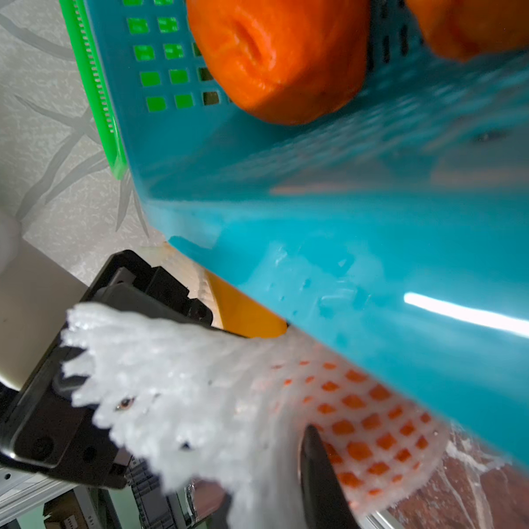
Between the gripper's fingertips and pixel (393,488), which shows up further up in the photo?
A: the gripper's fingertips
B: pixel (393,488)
A: the gripper's fingertips
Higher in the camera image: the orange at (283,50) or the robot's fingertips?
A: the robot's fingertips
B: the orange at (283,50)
B: the orange at (283,50)
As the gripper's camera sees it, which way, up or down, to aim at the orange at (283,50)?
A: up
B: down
A: up
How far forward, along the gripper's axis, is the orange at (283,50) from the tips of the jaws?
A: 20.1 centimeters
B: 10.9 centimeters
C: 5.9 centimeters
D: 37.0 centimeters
C: 5.9 centimeters
